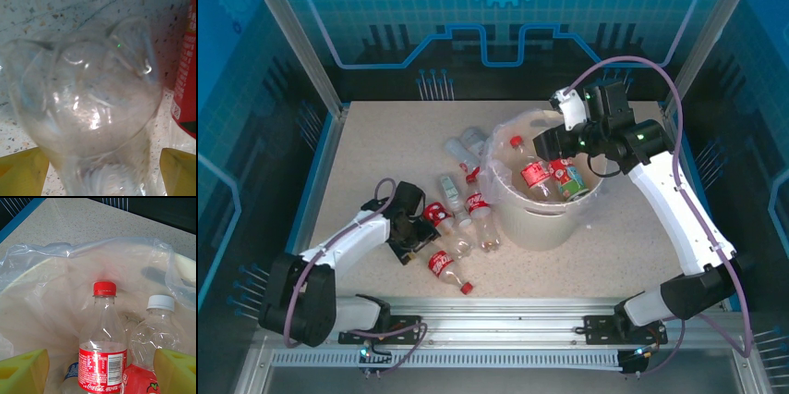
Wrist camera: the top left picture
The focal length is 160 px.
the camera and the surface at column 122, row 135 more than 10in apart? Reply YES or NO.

NO

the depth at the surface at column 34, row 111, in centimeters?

10.2cm

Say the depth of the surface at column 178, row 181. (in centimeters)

7.1cm

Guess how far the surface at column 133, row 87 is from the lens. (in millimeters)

106mm

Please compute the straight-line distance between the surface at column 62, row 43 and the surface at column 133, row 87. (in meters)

0.053m

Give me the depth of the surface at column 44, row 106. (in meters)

0.101m

